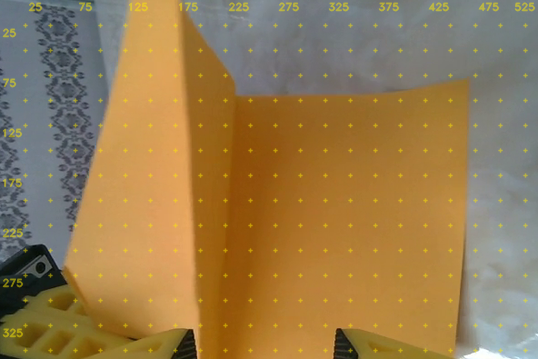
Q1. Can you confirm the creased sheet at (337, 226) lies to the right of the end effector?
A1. yes

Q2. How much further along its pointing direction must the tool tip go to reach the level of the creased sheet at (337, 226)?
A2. Along the tool axis, the creased sheet at (337, 226) sits beyond the tool tip by 7.3 centimeters.

